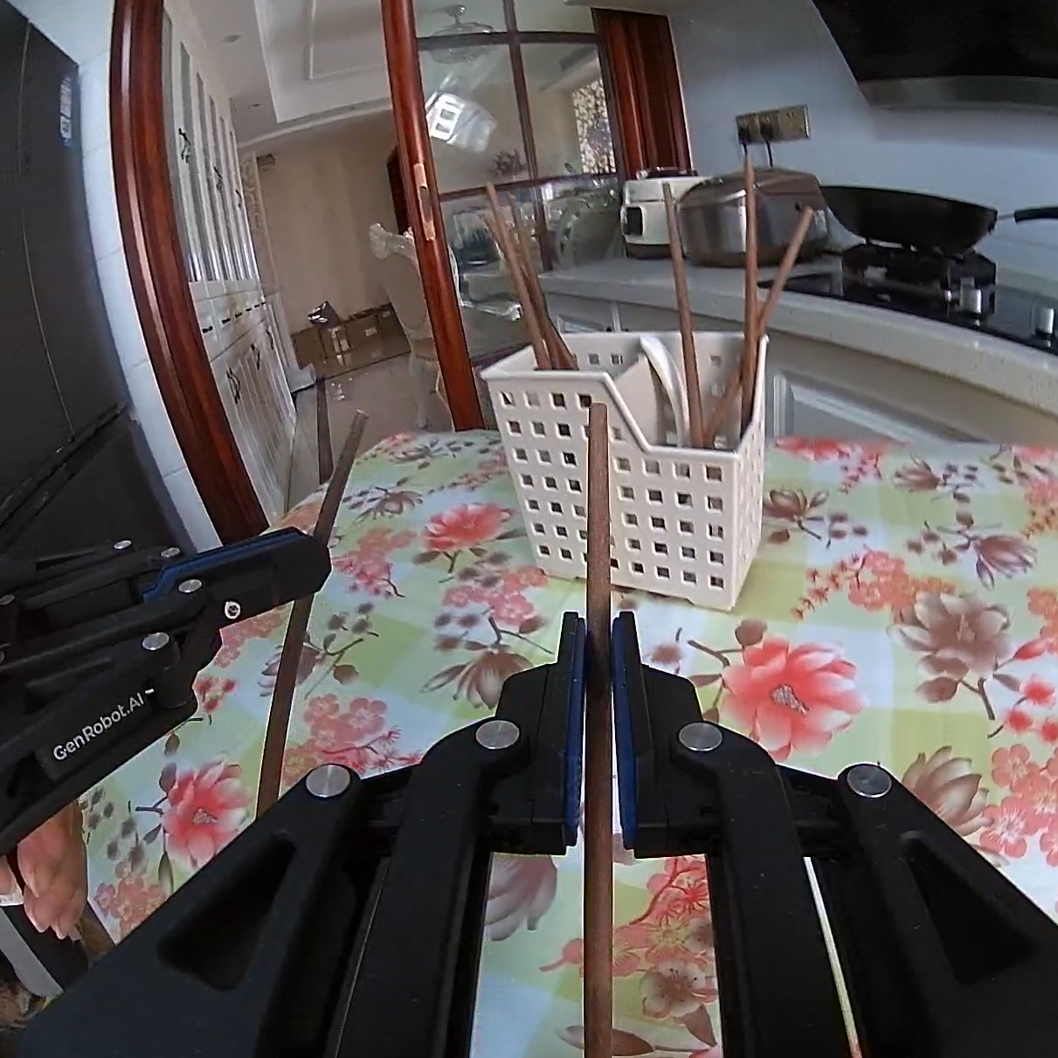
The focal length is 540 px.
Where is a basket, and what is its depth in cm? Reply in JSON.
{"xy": [688, 511], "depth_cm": 28.9}
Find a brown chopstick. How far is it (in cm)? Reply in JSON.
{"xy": [688, 338], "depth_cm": 29.8}
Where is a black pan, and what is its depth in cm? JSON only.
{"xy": [935, 224], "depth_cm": 58.6}
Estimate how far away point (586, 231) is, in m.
1.560
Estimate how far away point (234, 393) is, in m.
1.633
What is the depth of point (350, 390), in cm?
390.5
